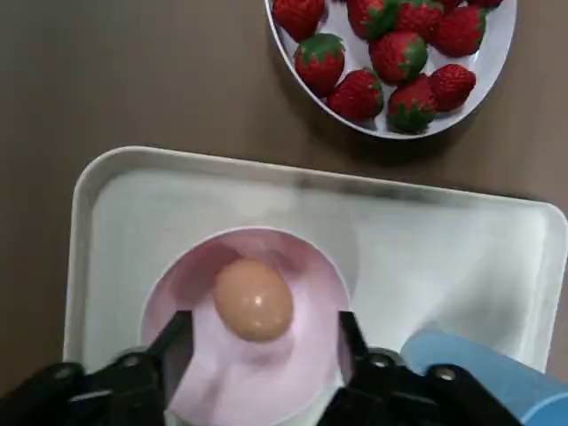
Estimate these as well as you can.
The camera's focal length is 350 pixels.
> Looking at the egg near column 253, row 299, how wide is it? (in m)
roughly 0.046 m
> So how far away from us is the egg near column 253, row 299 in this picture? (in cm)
I'd say 16.8 cm.
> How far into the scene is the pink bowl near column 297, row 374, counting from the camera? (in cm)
Around 22.7 cm.
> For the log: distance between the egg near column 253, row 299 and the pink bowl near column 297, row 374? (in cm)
About 9.0 cm, straight-line.
